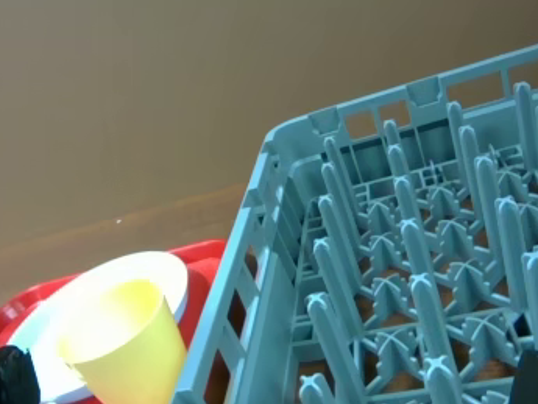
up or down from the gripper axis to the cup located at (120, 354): down
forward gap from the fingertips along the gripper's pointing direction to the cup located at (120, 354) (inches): 6
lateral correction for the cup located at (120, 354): left
